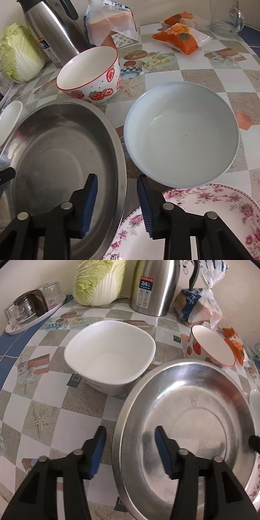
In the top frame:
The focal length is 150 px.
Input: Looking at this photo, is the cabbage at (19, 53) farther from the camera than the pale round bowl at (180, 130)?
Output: Yes.
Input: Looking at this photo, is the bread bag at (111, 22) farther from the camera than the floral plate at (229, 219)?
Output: Yes.
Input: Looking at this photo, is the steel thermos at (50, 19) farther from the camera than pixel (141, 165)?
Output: Yes.
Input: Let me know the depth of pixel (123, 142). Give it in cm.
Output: 20 cm.
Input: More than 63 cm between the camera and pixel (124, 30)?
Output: No.
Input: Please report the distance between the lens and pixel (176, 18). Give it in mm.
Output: 298 mm.
